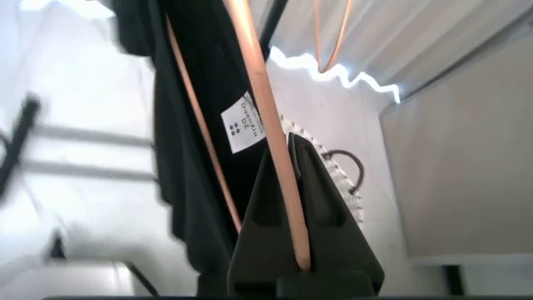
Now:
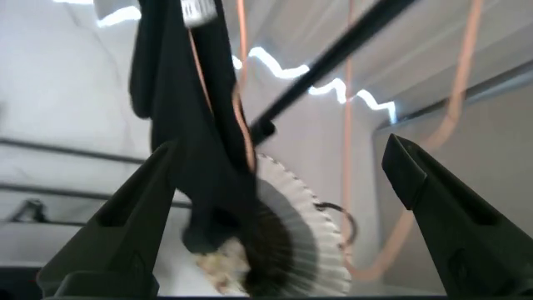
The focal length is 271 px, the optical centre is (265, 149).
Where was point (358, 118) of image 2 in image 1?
[364, 101]
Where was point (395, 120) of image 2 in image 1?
[399, 100]
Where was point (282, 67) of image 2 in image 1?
[287, 56]
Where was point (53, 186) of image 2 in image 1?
[88, 167]
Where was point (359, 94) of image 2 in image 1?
[361, 77]
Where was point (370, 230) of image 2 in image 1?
[387, 205]
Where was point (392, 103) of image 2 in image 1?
[395, 85]
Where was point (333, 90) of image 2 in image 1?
[337, 77]
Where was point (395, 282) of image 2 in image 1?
[418, 252]
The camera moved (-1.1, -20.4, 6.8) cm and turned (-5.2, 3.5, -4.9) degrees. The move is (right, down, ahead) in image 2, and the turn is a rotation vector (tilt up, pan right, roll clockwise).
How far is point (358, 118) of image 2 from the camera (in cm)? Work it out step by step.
Same point in image 1: (364, 101)
Lens distortion: small
Corrected for the turn = (364, 101) rotated by (5.2, -3.5, 4.9) degrees = (352, 84)
Shift in y = 84 - 118 = -34 px
Pixels from centre = 84 - 149 = -65 px
Depth = (focal length * move down - pixels from centre * move ahead) / shift = (271 * (-20.4) - (-65) * 6.8) / (-34) = (-5528.4 - (-442)) / (-34) = -5086.4 / (-34) = 149.6 cm
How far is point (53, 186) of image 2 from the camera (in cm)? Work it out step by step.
Same point in image 1: (88, 167)
Lens distortion: small
Corrected for the turn = (88, 167) rotated by (5.2, -3.5, 4.9) degrees = (63, 126)
Shift in y = 126 - 186 = -60 px
Pixels from centre = 126 - 149 = -23 px
Depth = (focal length * move down - pixels from centre * move ahead) / shift = (271 * (-20.4) - (-23) * 6.8) / (-60) = (-5528.4 - (-156.4)) / (-60) = -5372 / (-60) = 89.5 cm
